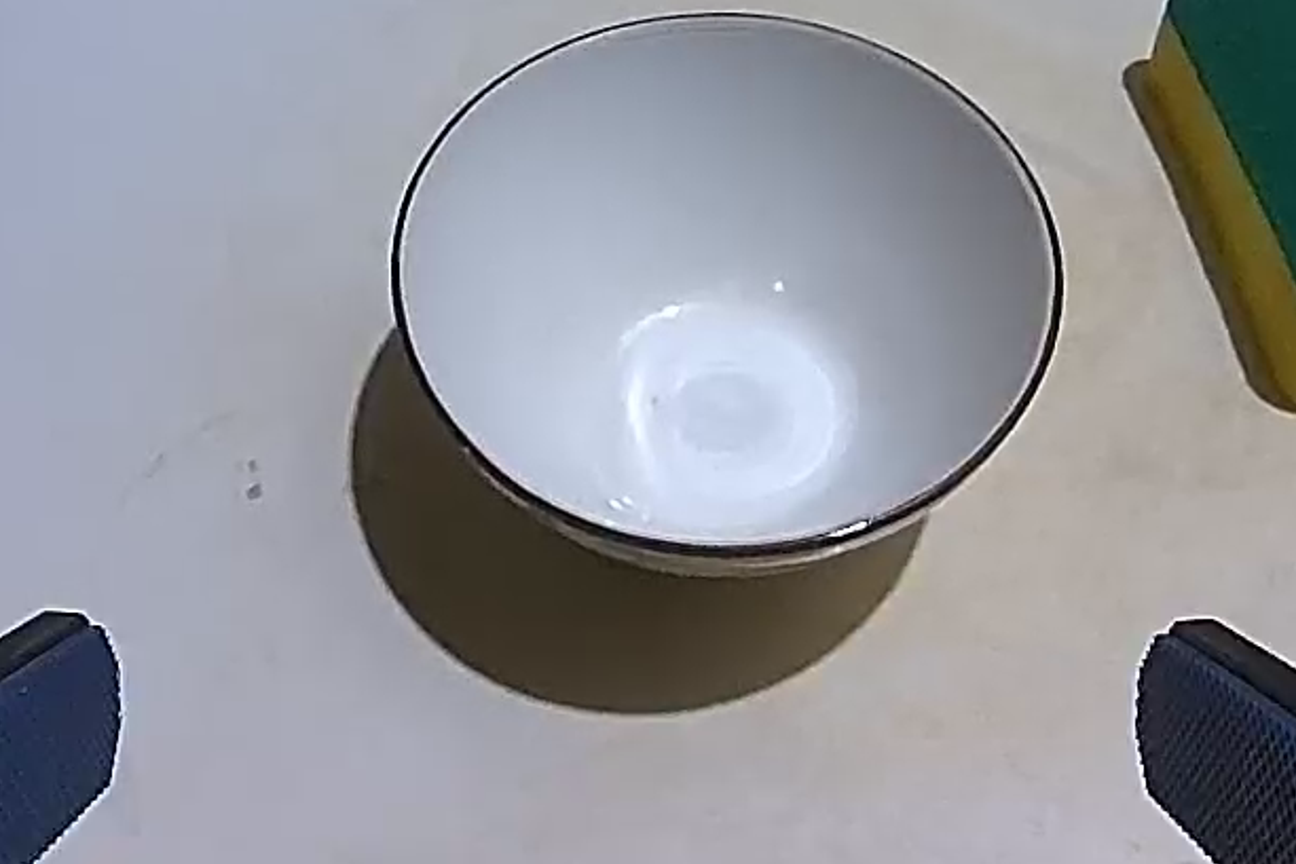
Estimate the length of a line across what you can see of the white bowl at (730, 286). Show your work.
True size ≈ 11.3 cm
Opposite edges: (396, 292), (1060, 292)
Size in the image = 1060 - 396 = 664 px
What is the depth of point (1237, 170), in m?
0.328
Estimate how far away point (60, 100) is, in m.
0.380
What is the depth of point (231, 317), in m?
0.337
